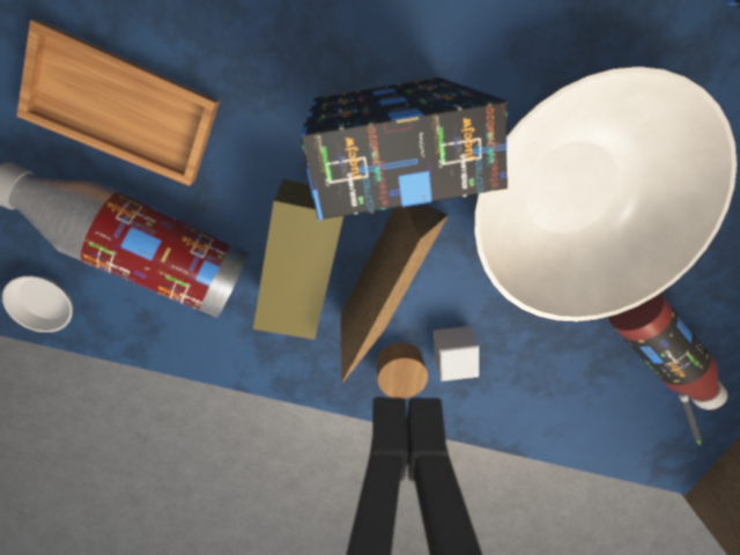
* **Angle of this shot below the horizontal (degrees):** 63
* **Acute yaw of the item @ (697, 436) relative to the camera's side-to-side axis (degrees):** 60
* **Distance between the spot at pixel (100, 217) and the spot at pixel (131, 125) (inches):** 2.8
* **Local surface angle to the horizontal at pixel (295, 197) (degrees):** 90
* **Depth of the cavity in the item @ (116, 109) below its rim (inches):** 0.4
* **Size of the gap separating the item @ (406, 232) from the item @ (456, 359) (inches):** 1.7
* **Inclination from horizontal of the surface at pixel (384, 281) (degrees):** 90
